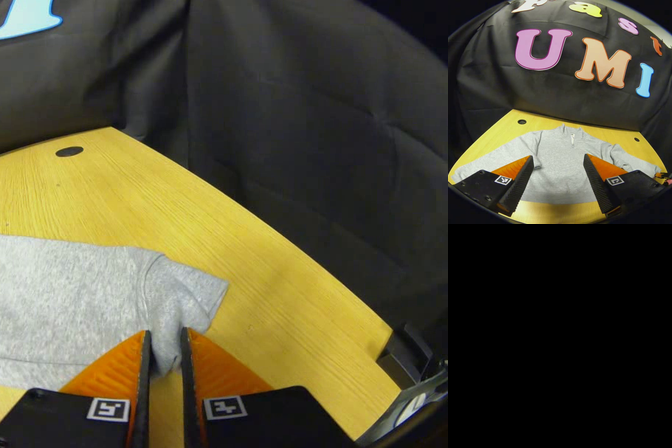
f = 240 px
### So which is further, pixel 127,157 or the table located at 150,193? Tell me briefly.
Pixel 127,157 is more distant.

### How far is pixel 306,260 from me, looking through this camera? Tell me briefly.
Close to 22.1cm.

### What is the distance between the camera and pixel 74,72? Tell me briefly.
I'd say 33.5cm.

### Is pixel 258,297 at a shallower depth than pixel 64,89?
yes

